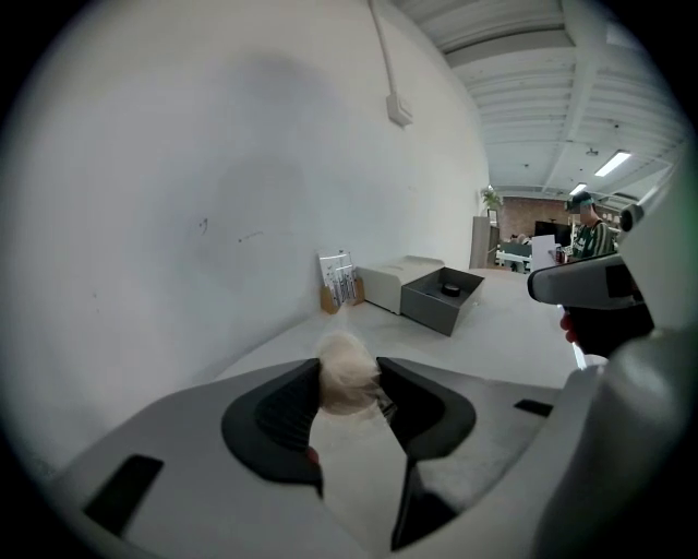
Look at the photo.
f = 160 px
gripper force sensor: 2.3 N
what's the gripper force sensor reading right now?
it's reading 2.3 N.

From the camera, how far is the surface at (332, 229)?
36.1 cm

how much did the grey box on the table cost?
i can't tell its price from a photo.

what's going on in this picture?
a gripper with black fingers is holding something pale and fluffy over a white table by a wall, with an open grey box further back and a person in the background.

